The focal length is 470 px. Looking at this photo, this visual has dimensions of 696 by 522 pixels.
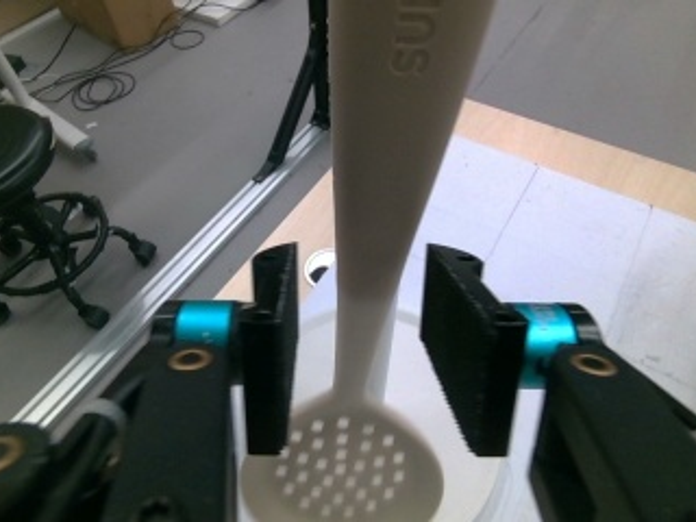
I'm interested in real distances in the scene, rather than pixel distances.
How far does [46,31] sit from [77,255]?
4.578 feet

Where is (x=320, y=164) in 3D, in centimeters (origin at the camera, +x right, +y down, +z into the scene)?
(-8.9, -30.7, 149.9)

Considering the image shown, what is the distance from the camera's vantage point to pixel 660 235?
511 mm

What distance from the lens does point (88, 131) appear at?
159.3cm

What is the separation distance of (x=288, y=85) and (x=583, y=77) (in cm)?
105.9

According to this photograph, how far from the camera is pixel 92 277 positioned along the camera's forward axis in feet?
4.094

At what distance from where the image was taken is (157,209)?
1387 millimetres

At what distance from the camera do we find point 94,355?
3.639 feet

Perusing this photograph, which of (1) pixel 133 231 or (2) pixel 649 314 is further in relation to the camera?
(1) pixel 133 231

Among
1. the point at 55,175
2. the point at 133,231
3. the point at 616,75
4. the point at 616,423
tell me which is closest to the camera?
the point at 616,423

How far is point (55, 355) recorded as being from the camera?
43.92 inches

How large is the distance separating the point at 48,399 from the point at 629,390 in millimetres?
1257

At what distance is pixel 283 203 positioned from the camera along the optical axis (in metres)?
1.400

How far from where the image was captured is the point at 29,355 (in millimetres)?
1115

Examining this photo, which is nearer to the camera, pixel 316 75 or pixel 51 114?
pixel 316 75

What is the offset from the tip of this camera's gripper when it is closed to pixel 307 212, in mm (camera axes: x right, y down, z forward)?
(-50, -65, 441)

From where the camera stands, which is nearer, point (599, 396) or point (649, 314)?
point (599, 396)

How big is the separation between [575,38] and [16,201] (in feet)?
6.471

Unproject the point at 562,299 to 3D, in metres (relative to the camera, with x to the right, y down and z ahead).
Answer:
(0.204, 0.037, 0.466)

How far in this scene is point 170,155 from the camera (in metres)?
1.525

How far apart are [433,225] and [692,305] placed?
250 millimetres

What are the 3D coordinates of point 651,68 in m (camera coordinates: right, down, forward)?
(1.080, -0.688, 1.752)

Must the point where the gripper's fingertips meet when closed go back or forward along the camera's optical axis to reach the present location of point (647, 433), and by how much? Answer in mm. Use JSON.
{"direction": "back", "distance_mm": 56}

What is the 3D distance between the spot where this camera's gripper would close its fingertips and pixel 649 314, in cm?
44.3

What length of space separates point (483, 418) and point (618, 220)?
517mm

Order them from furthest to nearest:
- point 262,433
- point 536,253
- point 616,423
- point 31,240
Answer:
point 31,240 > point 536,253 > point 262,433 > point 616,423

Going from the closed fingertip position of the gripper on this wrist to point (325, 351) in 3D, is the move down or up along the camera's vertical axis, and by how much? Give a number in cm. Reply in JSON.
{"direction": "down", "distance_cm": 7.2}
